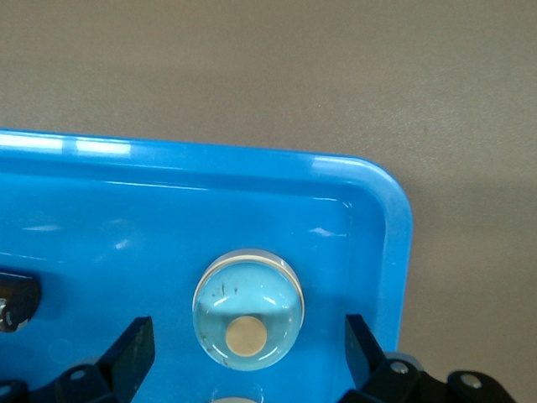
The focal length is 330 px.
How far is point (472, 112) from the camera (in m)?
0.19
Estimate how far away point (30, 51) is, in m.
0.18
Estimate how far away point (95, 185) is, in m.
0.19
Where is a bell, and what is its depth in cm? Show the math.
Pixel: (248, 312)
Edge pixels: (248, 248), (248, 370)
Size in pixels = 370 - 248 = 122 px
Real size ≈ 6.4 cm
Depth = focal length * real size / size in pixels = 330 * 6.4 / 122 = 17.3 cm
